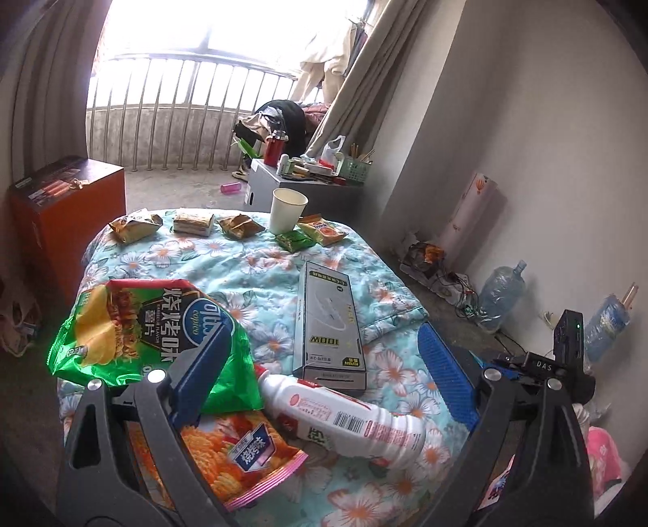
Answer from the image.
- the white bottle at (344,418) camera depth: 19.7 centimeters
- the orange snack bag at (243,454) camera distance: 15.4 centimeters
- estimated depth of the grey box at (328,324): 32.4 centimeters
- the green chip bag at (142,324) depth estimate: 20.2 centimeters
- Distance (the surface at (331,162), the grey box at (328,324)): 123.0 centimeters
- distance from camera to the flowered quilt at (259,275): 39.2 centimeters
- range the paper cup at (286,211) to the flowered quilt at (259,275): 14.9 centimeters
